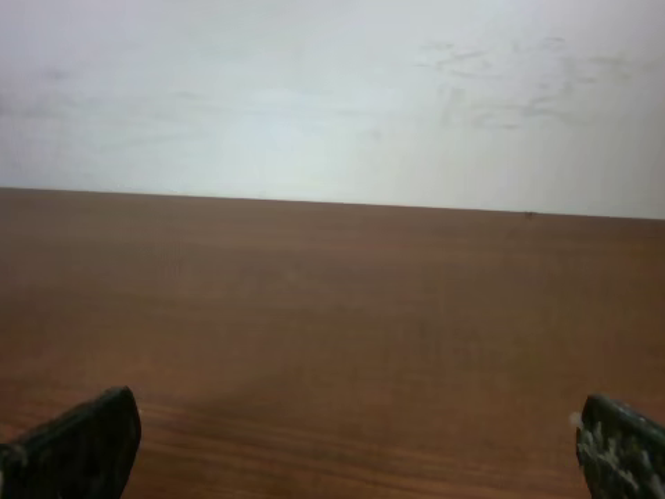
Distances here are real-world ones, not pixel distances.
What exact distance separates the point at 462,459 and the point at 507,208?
404mm

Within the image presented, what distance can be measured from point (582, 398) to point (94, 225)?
59.4 centimetres

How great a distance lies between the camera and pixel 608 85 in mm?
501

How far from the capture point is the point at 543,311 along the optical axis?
1.326 feet

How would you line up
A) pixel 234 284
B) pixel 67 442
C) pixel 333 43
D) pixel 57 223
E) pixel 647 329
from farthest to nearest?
1. pixel 57 223
2. pixel 333 43
3. pixel 234 284
4. pixel 647 329
5. pixel 67 442

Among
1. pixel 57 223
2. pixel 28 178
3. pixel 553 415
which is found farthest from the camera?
pixel 28 178

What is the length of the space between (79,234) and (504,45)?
0.570 m

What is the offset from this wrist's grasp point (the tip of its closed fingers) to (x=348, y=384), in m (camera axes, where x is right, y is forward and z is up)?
(0.006, 0.244, -0.067)

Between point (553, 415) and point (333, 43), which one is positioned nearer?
point (553, 415)

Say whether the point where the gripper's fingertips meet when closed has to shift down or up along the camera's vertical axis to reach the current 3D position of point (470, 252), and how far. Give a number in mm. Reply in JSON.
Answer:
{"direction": "up", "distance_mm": 31}

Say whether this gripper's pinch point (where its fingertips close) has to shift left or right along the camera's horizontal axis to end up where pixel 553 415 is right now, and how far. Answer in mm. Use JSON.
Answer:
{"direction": "right", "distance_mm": 147}

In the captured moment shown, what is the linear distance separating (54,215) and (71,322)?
28.5 cm

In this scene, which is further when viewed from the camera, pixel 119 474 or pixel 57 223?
pixel 57 223

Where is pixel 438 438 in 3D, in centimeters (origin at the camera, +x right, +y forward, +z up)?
(7.0, 29.1, -12.4)

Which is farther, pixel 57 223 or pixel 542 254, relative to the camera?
pixel 57 223

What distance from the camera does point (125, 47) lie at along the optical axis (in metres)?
0.610

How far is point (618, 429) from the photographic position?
7.8 cm

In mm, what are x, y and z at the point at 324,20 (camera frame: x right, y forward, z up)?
(-8, 539, 275)

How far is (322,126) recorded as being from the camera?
601mm

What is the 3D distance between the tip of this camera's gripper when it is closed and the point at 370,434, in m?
0.222

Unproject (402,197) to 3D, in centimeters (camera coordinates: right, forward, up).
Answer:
(9.8, 62.3, 7.2)

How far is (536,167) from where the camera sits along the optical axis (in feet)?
1.848

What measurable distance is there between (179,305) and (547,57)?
487 mm

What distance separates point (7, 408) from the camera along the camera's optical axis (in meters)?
0.338

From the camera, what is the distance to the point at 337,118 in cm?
59.2

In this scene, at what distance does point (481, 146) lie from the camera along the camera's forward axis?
0.567m

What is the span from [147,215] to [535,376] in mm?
526
